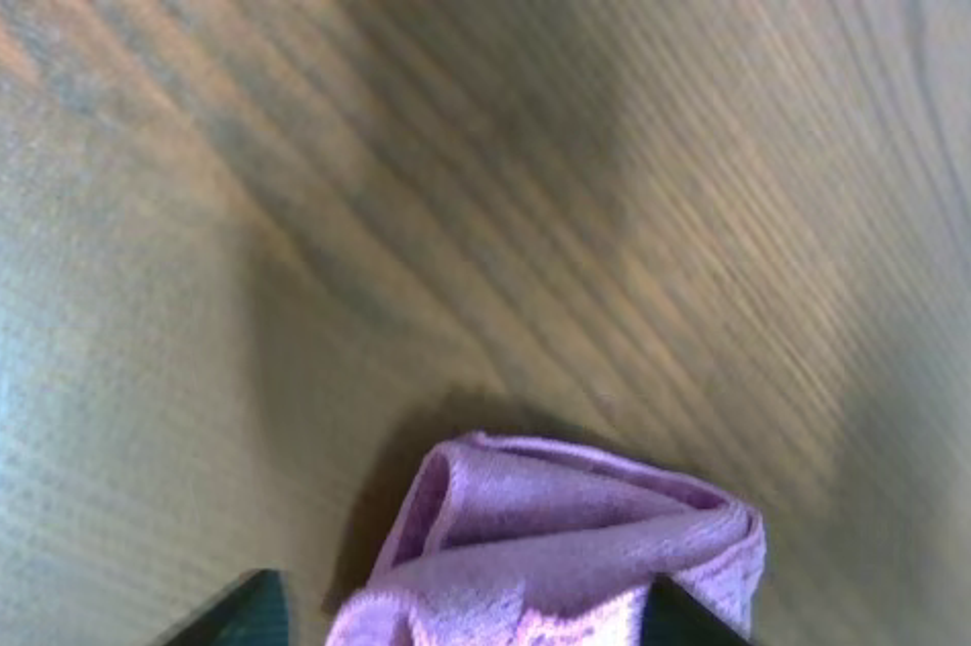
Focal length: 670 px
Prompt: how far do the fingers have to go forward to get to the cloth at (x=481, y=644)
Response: 4.0 centimetres

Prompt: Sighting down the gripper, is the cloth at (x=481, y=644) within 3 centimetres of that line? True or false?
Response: False

